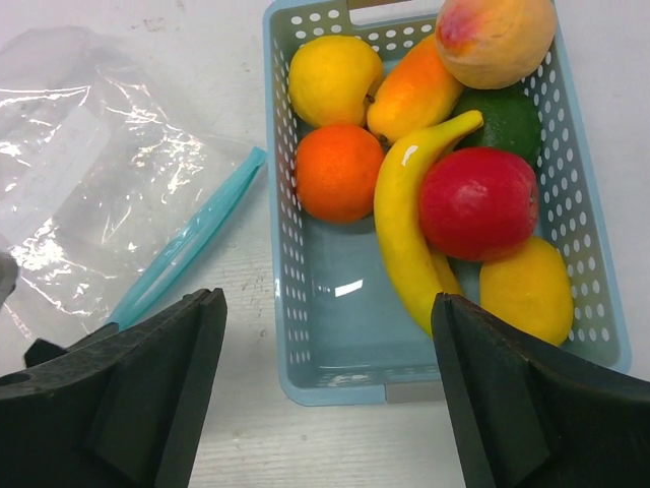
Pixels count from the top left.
Input: teleop here, will the food located at (479, 190) fit between the pads at 12 cm open? (Y/N)
Output: Y
Input: Who's farther from the camera here, the banana located at (419, 273) or the light blue basket?
Output: light blue basket
Input: how far apart the banana located at (419, 273) and the food located at (479, 190)
Report lengths in centimetres. Just the number.
Output: 6.6
